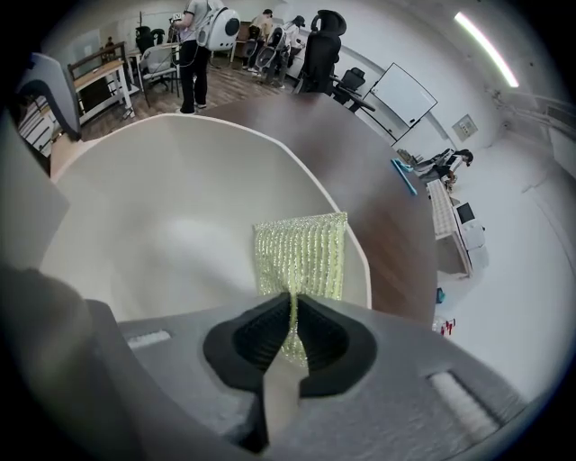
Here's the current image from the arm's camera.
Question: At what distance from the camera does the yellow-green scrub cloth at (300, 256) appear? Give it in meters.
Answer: 0.115 meters.

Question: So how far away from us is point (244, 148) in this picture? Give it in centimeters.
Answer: 10.7 centimeters.

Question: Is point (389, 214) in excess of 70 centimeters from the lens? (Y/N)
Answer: N.

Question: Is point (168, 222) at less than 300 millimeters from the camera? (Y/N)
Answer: Y.

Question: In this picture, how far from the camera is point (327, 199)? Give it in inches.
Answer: 4.3 inches.

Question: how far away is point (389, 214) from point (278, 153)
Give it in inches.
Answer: 13.0 inches.

